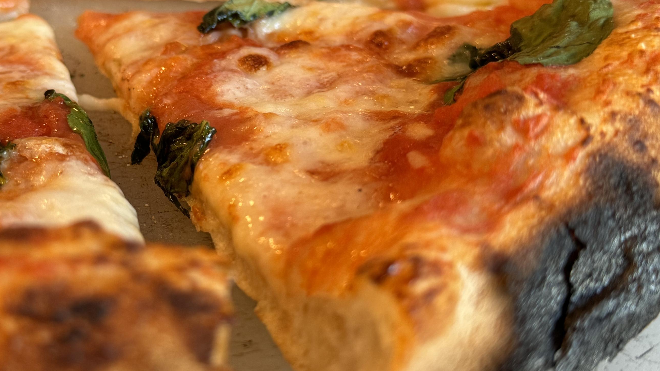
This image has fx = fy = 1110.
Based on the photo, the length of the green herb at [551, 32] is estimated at 37 millimetres.
